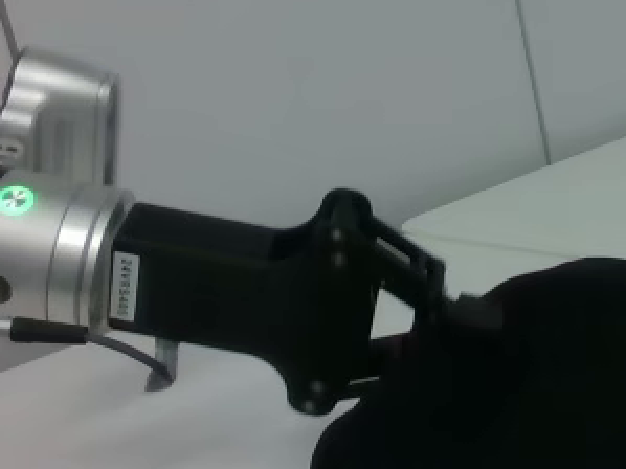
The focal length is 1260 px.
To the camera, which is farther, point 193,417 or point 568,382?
point 193,417

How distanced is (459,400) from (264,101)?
0.469m

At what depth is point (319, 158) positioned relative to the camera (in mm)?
944

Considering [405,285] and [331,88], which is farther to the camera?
[331,88]

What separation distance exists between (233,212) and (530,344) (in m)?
0.434

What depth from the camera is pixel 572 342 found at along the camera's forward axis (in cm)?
51.1

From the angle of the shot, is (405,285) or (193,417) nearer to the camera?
(405,285)

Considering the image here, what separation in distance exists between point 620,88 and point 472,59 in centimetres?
15.7

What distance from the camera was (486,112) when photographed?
1006 millimetres

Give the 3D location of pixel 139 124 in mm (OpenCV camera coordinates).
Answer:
(-117, -75, 881)

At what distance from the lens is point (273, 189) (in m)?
0.930

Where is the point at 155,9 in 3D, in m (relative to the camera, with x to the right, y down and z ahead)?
(-0.106, -0.154, 0.878)

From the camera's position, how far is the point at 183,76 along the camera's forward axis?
2.924 feet

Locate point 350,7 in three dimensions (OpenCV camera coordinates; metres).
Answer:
(0.027, -0.169, 0.941)

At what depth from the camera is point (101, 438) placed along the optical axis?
0.649 metres

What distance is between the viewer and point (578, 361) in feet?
1.642

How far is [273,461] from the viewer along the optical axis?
0.563m

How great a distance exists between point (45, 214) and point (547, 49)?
2.065 ft

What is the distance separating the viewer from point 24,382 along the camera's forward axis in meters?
0.780

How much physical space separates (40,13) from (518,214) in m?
0.349

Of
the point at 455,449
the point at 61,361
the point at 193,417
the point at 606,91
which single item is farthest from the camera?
the point at 606,91

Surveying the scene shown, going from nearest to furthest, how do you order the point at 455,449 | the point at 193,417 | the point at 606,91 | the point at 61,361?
1. the point at 455,449
2. the point at 193,417
3. the point at 61,361
4. the point at 606,91

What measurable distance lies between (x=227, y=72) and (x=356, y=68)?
4.08 inches
